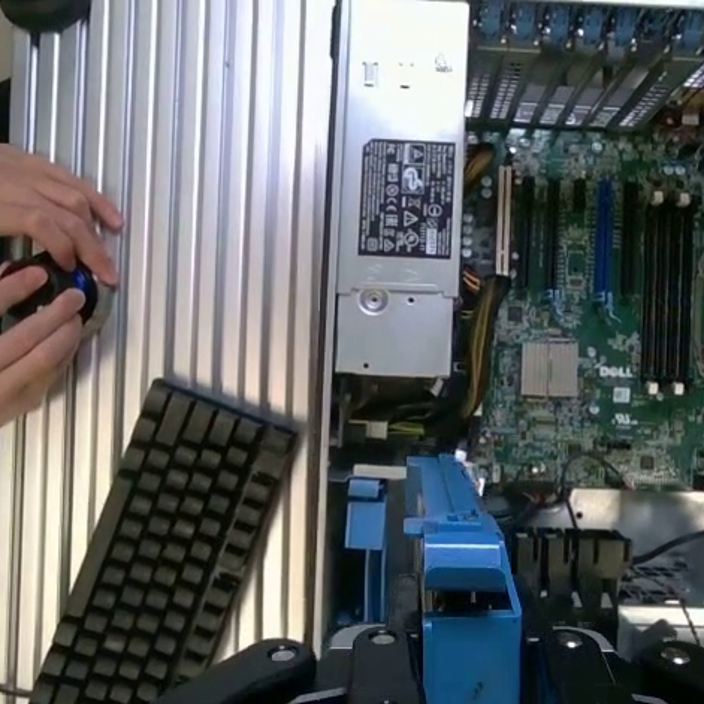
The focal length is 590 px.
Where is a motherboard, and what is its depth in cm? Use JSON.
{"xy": [655, 299], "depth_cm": 46.8}
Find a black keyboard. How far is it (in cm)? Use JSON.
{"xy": [162, 553], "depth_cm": 45.3}
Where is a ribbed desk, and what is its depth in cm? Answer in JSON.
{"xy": [207, 195], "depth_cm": 48.5}
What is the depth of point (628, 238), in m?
0.465
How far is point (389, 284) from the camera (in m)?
0.319
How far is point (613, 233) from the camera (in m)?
0.470
